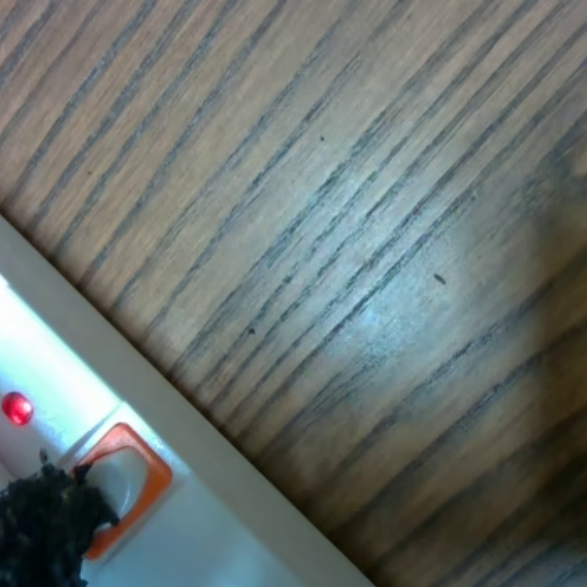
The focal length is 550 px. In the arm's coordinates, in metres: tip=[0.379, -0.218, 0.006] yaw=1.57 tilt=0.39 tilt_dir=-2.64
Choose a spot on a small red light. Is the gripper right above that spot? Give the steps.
Small red light: at (17, 409)
Going straight down, the gripper lands at: (372, 461)
Offset right in the picture ≈ -0.064 m
Offset up in the picture ≈ 0.013 m
Picture right, in the arm's axes = (cos(yaw), sin(yaw)) = (cos(1.57), sin(1.57)) = (0.001, 1.000)
Picture up, in the arm's axes = (-sin(yaw), cos(yaw)) = (-1.000, 0.001)
Move = offset right × picture right + offset up × picture up = -0.064 × (0.001, 1.000) + 0.013 × (-1.000, 0.001) = (-0.013, -0.064) m
Goal = tip + move = (0.379, -0.218) + (-0.013, -0.064) = (0.366, -0.282) m
Length of the move = √((-0.013)² + (-0.064)²) = 0.065 m
Lined up (within 0.02 m)? 0.065 ≥ 0.02, so no
